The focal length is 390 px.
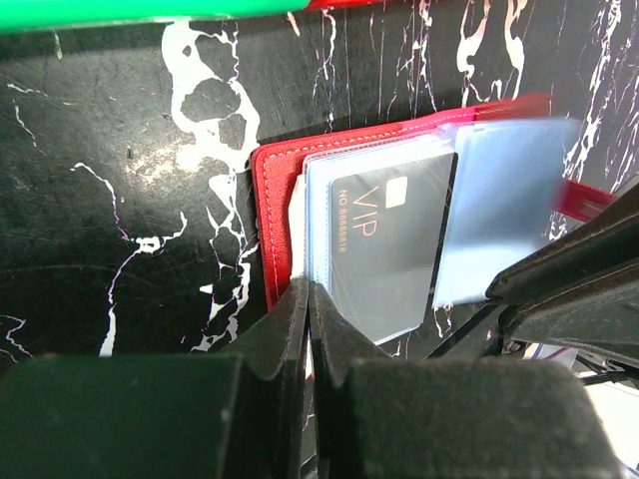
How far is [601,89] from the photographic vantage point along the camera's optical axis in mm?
300

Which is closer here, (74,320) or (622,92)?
(74,320)

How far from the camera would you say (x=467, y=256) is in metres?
0.191

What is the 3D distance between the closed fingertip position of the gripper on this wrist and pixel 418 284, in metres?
0.063

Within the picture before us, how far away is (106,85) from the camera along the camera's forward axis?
0.296ft

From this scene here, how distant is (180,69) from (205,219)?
42 millimetres

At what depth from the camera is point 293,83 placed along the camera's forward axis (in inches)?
4.80

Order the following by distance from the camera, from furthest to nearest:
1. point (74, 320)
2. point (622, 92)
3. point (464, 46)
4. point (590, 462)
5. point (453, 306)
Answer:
point (622, 92) → point (453, 306) → point (464, 46) → point (74, 320) → point (590, 462)

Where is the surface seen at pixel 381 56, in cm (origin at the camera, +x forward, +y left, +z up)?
(14.2, -2.5, 6.8)

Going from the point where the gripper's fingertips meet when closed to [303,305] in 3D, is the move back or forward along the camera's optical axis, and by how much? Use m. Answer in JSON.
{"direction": "back", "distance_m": 0.028}

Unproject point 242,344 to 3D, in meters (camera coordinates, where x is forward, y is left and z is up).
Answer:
(0.085, 0.015, -0.022)

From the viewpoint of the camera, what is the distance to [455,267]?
0.629 ft

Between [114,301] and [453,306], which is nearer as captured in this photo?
[114,301]

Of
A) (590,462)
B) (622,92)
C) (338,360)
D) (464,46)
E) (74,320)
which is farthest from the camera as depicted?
(622,92)

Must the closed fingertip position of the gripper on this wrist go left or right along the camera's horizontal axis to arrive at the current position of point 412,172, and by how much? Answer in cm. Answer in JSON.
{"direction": "right", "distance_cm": 4.1}

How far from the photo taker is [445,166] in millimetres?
160

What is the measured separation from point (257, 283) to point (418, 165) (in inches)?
3.01

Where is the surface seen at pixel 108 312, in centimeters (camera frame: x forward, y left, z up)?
(10.8, 5.7, -2.0)

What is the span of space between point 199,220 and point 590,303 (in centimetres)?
12.7

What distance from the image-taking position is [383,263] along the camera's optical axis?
16.4 cm

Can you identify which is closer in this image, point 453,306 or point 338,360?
point 338,360

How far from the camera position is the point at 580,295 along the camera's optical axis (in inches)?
4.95

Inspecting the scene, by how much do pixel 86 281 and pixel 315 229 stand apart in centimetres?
7.1

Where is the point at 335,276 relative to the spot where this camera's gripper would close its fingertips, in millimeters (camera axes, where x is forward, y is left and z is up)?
(3, -11, 5)

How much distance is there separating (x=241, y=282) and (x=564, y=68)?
0.813 ft

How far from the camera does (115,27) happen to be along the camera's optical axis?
0.088 meters

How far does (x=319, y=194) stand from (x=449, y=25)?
0.316ft
